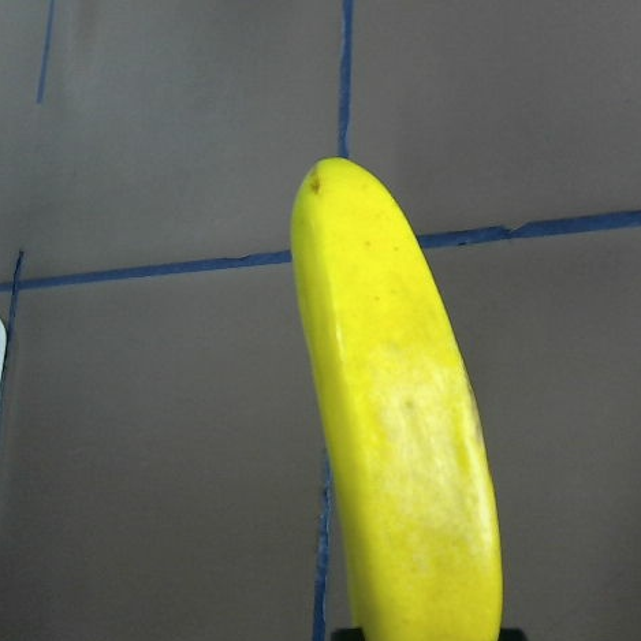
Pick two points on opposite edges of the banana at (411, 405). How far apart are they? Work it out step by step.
Physical size ≈ 3.3 cm
Edge pixels: (323, 421), (471, 396)
Apparent size = sqrt((471 - 323)^2 + (421 - 396)^2) = 150 px
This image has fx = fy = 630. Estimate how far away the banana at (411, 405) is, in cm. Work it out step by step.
Distance = focal length * physical size / apparent size = 630 * 3.3 / 150 = 13.9 cm
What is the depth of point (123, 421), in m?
0.555
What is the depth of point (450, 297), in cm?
42.2
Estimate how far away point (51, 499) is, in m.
0.586
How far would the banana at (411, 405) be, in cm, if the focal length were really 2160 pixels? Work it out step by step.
Distance = focal length * physical size / apparent size = 2160 * 3.3 / 150 = 47.5 cm
